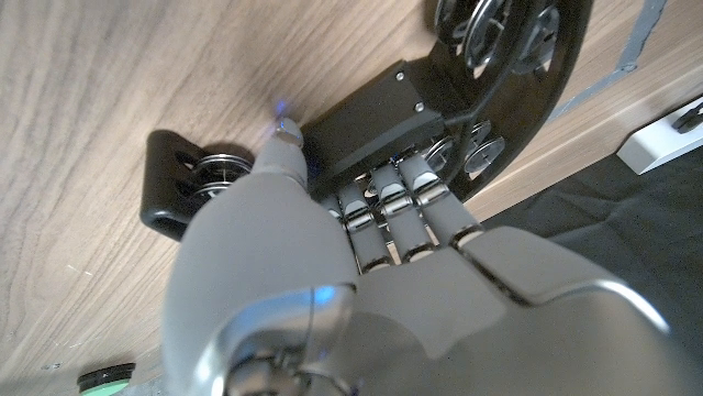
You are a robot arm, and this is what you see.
Operator: What's the distance from my viewpoint to the point at [627, 56], in mm? Leave out the unit.
Robot: 199
Operator: What's the distance from my viewpoint to the point at [222, 51], in mm? Leave out the unit.
Robot: 105
Operator: What's the distance from my viewpoint to the point at [232, 158], in mm? Leave out the unit.
Robot: 137
Operator: What's the distance from my viewpoint to the point at [353, 88], in mm? Leave out the unit.
Robot: 140
Operator: What's the distance from my viewpoint to the point at [335, 158], in mm? Leave out the unit.
Robot: 120
